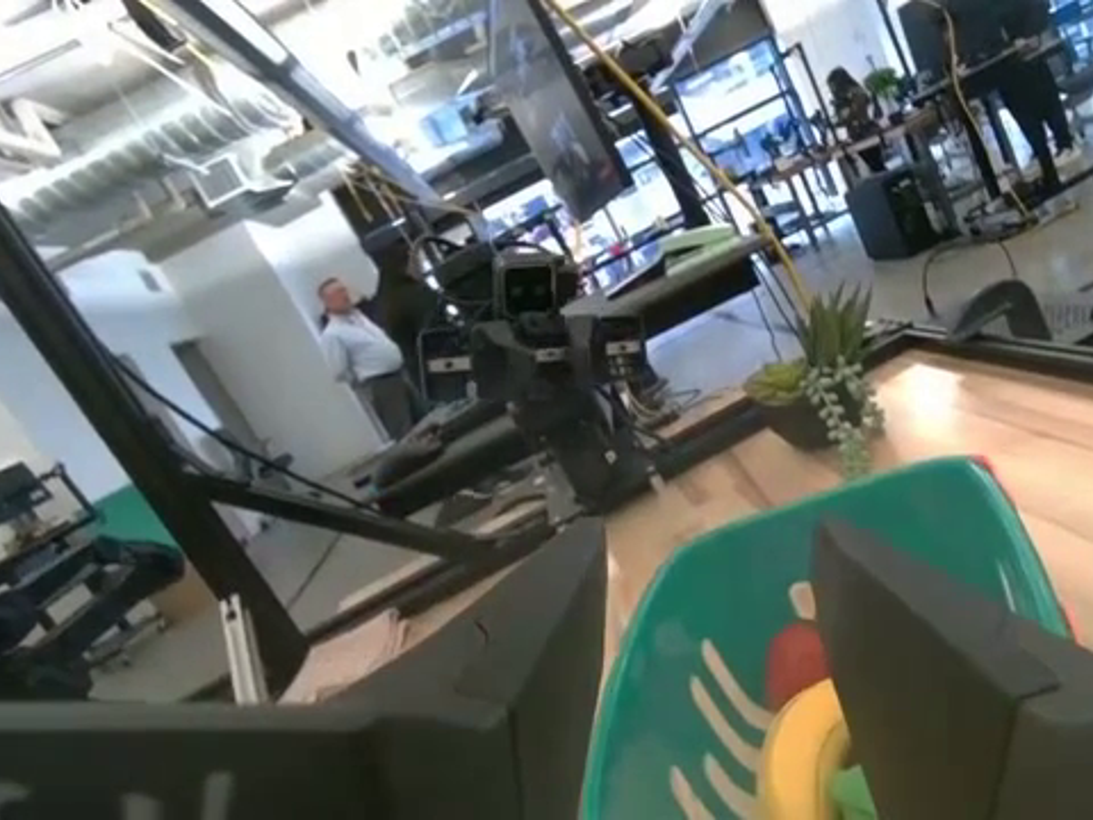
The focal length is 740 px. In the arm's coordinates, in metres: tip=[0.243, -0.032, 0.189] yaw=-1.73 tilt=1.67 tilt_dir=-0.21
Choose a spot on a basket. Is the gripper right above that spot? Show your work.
Basket: pixel (684, 718)
Spot straight below the gripper: below the image
Error right in the image: about -0.069 m
Error up in the image: about 0.174 m
Image right, in the arm's axes = (cos(yaw), sin(yaw)) = (cos(-1.73), sin(-1.73)) = (-0.159, -0.987)
Image up, in the arm's axes = (-sin(yaw), cos(yaw)) = (0.987, -0.159)
Move = error right * image right + error up * image up = -0.069 * (-0.159, -0.987) + 0.174 * (0.987, -0.159) = (0.183, 0.040) m
Target = tip + move = (0.243, -0.032) + (0.183, 0.040) = (0.426, 0.008) m
Distance to move = sqrt(0.183^2 + 0.040^2) = 0.187 m
Lined up (within 0.02 m)? 0.187 >= 0.02, so no
